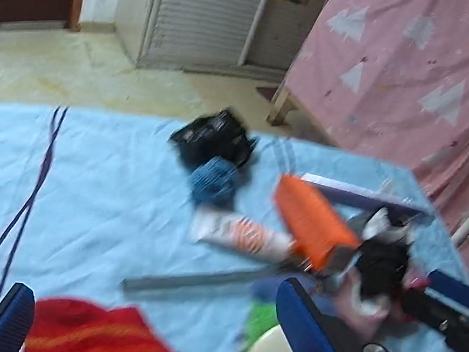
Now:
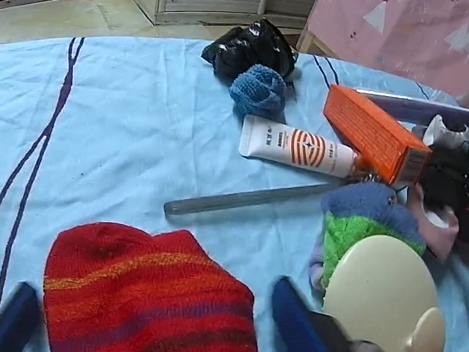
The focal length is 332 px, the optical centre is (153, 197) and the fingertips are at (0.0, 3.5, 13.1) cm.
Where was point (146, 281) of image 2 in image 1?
[102, 346]
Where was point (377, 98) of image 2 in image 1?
[325, 187]
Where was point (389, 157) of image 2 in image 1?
[319, 250]
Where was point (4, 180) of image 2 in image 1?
out of view
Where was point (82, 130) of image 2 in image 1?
[58, 206]
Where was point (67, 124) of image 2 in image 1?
[46, 199]
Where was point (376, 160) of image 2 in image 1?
[309, 250]
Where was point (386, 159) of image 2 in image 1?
[317, 251]
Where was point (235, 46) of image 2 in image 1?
[197, 138]
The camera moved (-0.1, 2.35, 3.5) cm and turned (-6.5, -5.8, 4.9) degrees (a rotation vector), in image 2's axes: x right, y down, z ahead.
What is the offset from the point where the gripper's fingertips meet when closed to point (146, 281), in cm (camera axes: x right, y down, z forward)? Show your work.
Match in image 1: (102, 346)
Lens distortion: too large to triangulate
Depth: about 11.0 cm
Right of the camera = (x - centre x) * depth / focal length = (146 - 153) * 11.0 / 332 = -0.2 cm
Down from the camera = (y - centre y) * depth / focal length = (281 - 197) * 11.0 / 332 = 2.8 cm
Offset = (right, down, depth) - fingertips = (-0.2, 2.8, 11.0) - (0.0, 3.5, 13.1) = (-0.2, -0.7, -2.1) cm
Would the fingertips close on that exact spot? maybe
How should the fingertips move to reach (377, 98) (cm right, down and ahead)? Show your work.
Match in image 1: (325, 187)
Lens distortion: too large to triangulate
Depth: about 19.4 cm
Right of the camera: about 16.4 cm
Down from the camera: about -7.2 cm
Offset = (right, down, depth) - fingertips = (16.4, -7.2, 19.4) - (0.0, 3.5, 13.1) = (16.4, -10.7, 6.3) cm
Would the fingertips close on that exact spot? no
